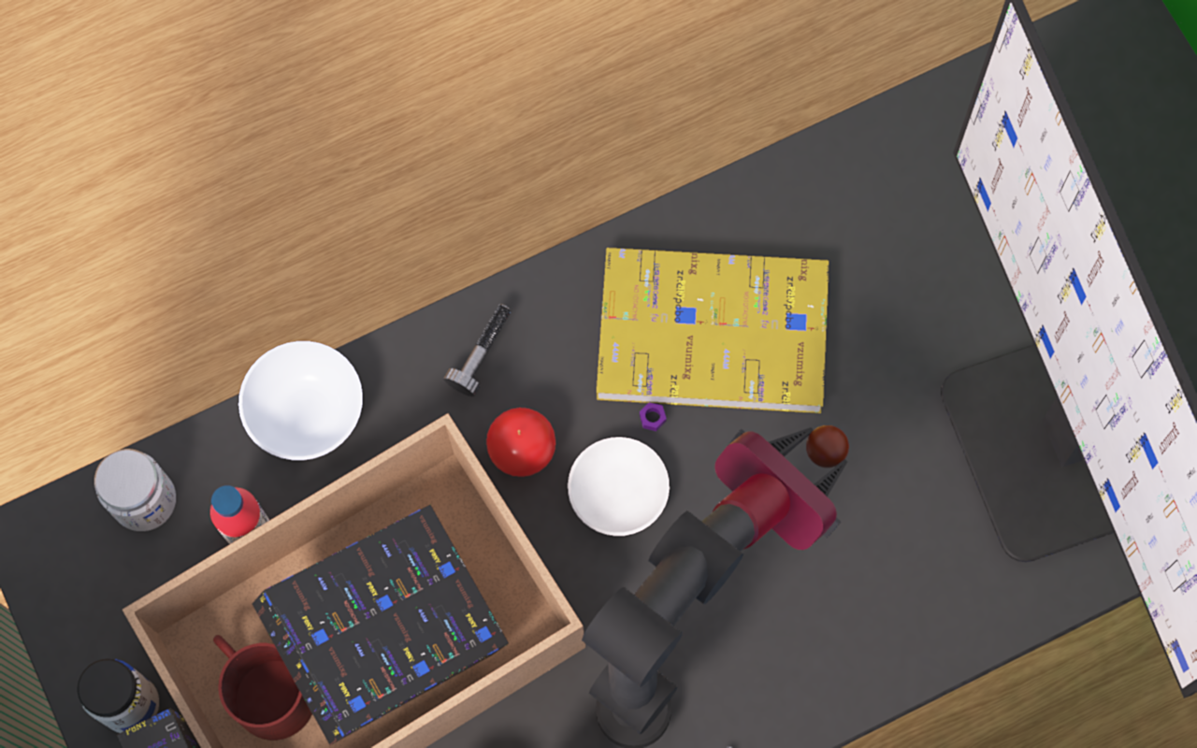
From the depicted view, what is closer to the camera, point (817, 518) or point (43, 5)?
point (817, 518)

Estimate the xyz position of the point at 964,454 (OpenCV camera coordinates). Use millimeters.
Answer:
(390, 86, 2406)

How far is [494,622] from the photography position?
2275mm

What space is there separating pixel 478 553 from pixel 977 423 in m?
0.550

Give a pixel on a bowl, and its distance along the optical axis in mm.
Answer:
[300, 400], 2436 mm

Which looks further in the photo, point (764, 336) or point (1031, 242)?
point (764, 336)

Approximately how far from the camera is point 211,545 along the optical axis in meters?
2.395

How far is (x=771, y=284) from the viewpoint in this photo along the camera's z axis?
2.442 m

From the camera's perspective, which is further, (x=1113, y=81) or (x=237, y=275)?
(x=237, y=275)

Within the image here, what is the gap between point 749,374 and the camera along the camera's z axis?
2412mm

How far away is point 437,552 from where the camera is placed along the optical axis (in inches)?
89.72

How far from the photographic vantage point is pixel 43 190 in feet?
11.254

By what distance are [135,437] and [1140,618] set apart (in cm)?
147.6

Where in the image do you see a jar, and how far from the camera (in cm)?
(117, 695), 223.4 cm

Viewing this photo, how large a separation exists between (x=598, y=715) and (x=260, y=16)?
1.597 m

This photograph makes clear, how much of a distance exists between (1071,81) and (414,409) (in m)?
0.822

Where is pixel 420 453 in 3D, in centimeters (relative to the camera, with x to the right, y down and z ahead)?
(-18.5, 8.2, 234.2)

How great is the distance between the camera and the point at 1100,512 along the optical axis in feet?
7.803

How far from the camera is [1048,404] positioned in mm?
2414
